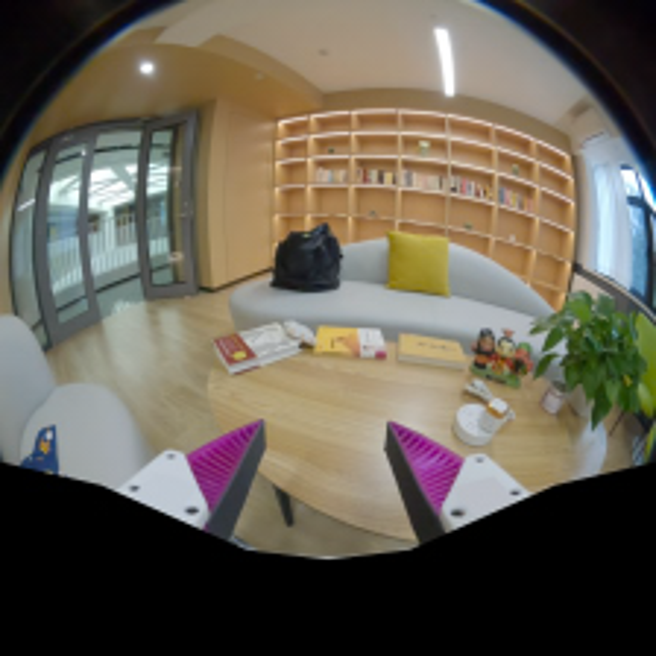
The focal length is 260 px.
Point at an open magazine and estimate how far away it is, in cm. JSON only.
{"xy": [259, 347], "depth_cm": 65.3}
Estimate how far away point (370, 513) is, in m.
0.298
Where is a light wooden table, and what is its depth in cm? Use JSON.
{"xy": [323, 411], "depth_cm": 50.7}
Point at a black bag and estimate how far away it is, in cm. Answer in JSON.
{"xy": [308, 259], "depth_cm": 126.1}
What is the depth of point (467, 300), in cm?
138.9
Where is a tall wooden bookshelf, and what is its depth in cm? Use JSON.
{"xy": [426, 183], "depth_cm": 240.4}
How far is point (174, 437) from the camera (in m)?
0.851
